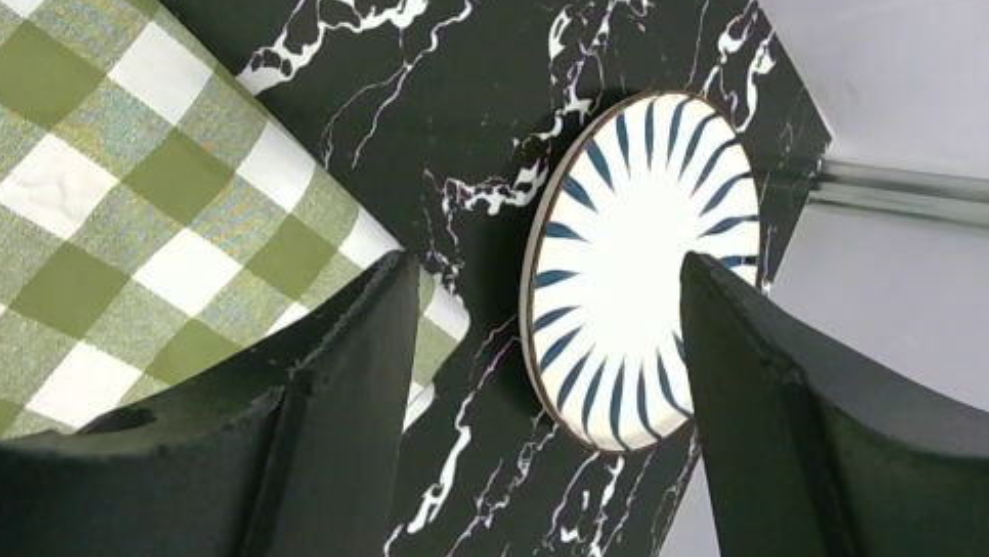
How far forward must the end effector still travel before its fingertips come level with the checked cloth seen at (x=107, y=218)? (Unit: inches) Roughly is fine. 3 in or so.
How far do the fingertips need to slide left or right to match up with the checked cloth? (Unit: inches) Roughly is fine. About 5 in left, I think.
